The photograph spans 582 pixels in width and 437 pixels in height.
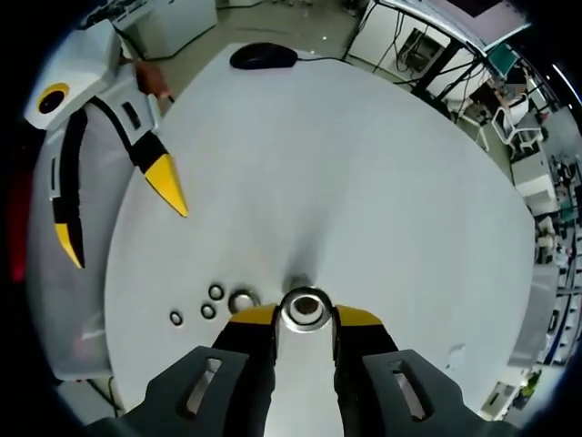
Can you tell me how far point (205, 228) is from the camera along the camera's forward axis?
19.0 centimetres

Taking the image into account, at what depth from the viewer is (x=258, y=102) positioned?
22.1cm

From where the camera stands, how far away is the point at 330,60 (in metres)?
0.253

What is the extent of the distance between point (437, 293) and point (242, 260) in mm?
264

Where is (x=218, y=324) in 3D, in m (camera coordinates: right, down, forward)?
(-0.085, 0.110, 0.175)

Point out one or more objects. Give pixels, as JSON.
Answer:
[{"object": "large washer", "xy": [306, 308]}]

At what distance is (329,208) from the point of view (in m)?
0.208

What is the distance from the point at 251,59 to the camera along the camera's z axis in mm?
213

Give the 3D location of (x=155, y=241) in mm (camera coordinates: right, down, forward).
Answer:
(-165, 22, 181)

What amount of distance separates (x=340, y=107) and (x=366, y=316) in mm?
257

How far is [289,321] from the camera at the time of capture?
0.114 meters

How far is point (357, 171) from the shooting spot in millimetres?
219

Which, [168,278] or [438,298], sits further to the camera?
[438,298]

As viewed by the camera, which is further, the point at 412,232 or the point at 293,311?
the point at 412,232

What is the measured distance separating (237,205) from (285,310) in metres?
0.124

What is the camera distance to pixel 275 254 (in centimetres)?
19.4

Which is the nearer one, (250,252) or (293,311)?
(293,311)

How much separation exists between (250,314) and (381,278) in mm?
170
